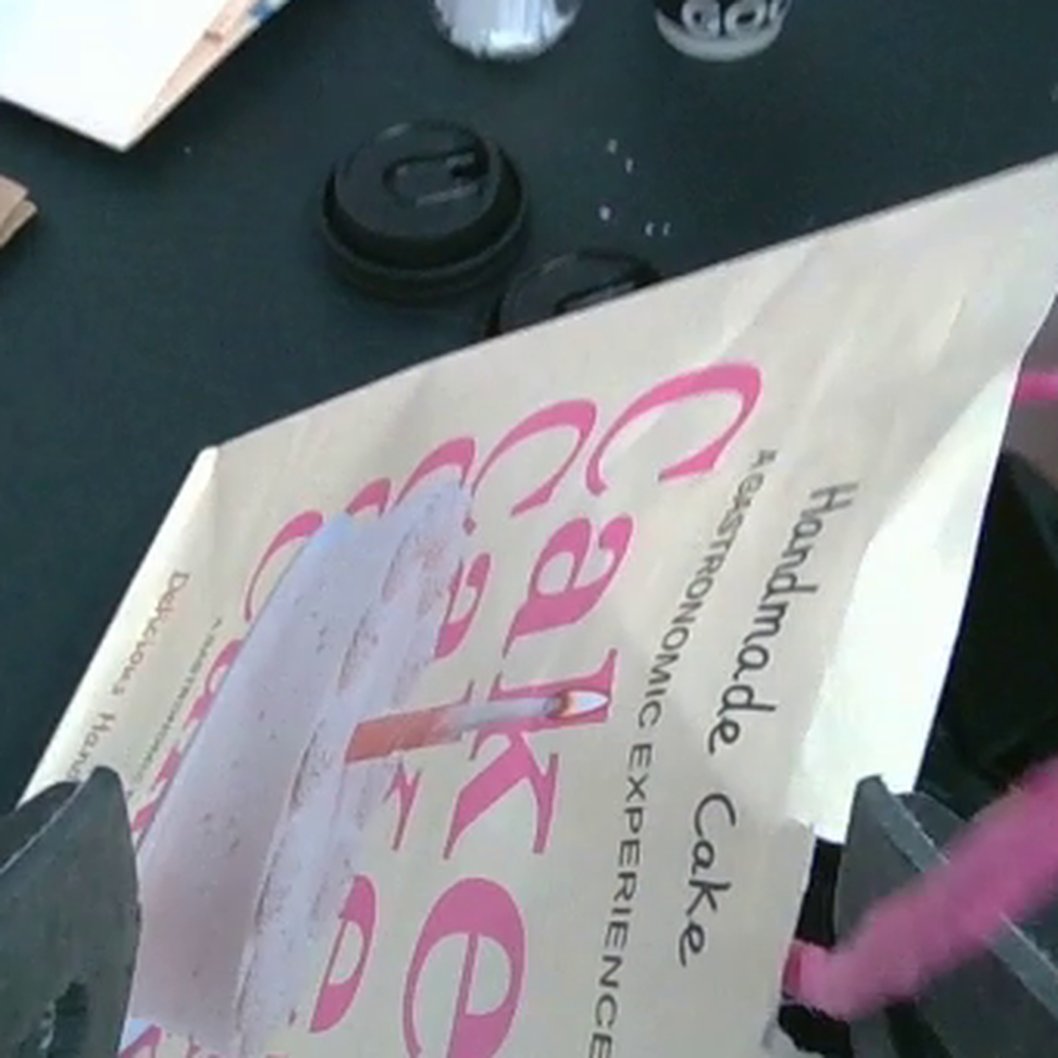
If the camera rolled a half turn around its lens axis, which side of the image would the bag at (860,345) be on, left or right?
left
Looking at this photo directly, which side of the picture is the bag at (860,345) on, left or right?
right
